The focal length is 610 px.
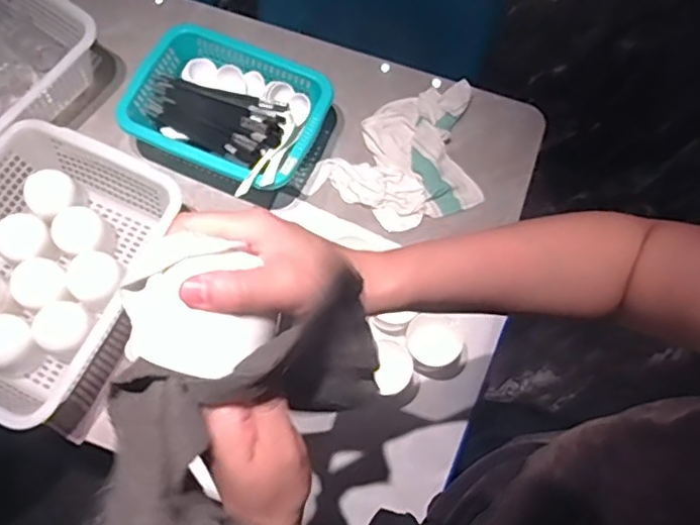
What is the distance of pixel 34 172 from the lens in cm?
83.9

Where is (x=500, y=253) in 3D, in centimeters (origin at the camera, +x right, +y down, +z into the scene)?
(9.7, -0.6, 39.3)

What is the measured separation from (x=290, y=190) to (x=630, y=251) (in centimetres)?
57.7

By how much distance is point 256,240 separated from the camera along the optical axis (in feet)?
1.10

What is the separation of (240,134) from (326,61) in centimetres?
24.6

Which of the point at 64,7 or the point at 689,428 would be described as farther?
the point at 64,7

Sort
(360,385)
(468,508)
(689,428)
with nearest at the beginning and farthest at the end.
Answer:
(689,428)
(360,385)
(468,508)

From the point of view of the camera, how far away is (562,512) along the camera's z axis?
1.060 feet

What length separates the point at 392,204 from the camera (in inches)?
34.90

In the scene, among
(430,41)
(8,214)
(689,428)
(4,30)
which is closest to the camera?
(689,428)

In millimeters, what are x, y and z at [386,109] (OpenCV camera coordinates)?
(57, -238, 949)

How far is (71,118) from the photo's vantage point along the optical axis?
0.96 m

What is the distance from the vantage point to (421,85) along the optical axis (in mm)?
977

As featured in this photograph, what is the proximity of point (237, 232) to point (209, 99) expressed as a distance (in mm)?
586

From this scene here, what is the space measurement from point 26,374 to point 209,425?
60.6cm

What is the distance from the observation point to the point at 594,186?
1.63 m

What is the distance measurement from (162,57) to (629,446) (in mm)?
822

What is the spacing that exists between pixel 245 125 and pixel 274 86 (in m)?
0.08

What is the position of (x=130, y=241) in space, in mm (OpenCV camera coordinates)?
(-323, -31, 898)

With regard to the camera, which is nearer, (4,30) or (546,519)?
(546,519)

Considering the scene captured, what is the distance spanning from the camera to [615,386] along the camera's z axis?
1504mm

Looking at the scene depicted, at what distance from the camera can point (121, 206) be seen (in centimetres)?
89.0
